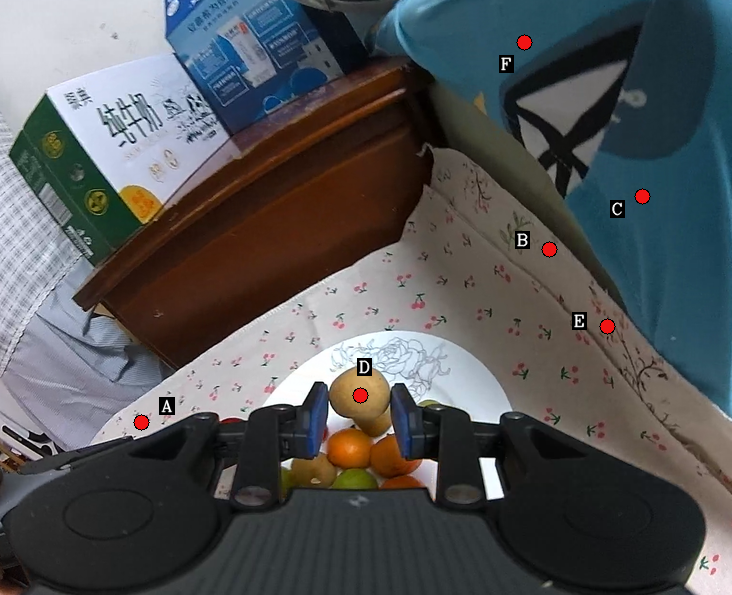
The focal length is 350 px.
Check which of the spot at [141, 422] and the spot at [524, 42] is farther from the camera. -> spot at [141, 422]
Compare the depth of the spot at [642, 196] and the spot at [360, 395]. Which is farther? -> spot at [360, 395]
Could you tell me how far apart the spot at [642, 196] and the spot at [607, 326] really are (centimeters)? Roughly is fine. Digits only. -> 8
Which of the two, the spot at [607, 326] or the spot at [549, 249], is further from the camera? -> spot at [549, 249]
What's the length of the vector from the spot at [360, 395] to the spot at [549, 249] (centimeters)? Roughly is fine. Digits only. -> 13
